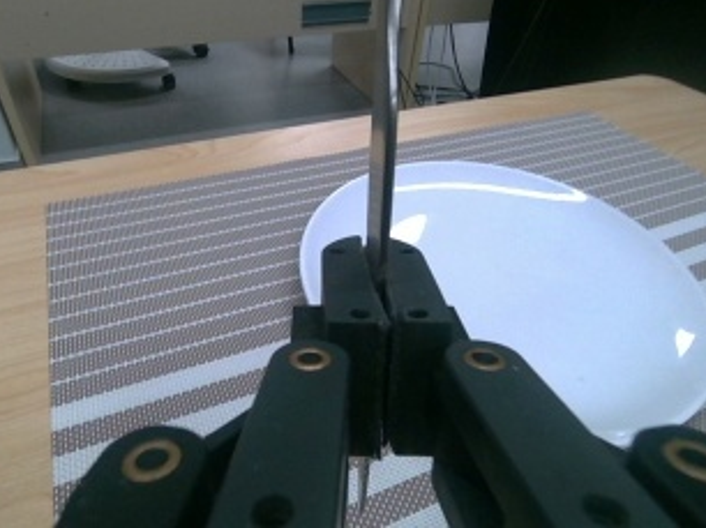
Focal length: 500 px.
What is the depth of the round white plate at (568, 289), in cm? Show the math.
Physical span ≈ 19.4 cm
Edges: (408, 163), (704, 398)
Apparent span = √((704 - 408)² + (398 - 163)²) = 378 px
Distance = focal length · physical span / apparent span = 500 · 19.4 / 378 = 25.7 cm
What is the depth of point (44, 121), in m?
1.60
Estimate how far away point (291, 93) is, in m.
1.86
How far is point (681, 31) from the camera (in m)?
1.17
